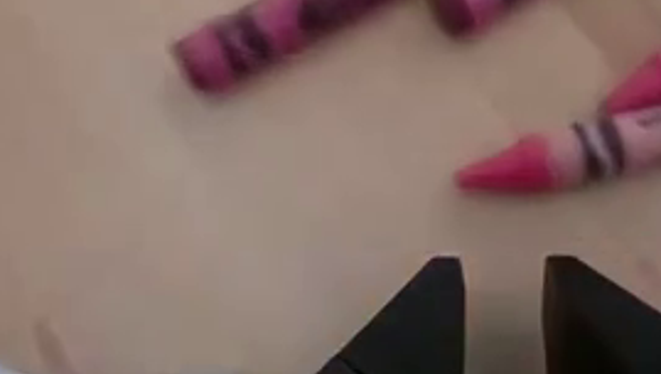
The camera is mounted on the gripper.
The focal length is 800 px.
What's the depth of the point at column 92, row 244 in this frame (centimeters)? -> Close to 11.9 cm.
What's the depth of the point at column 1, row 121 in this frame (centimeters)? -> Close to 12.6 cm.
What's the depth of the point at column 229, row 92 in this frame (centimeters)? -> Close to 12.3 cm.
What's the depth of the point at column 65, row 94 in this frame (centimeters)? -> Close to 12.6 cm.
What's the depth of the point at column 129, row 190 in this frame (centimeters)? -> Close to 12.1 cm.
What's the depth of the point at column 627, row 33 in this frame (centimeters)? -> Close to 11.9 cm.
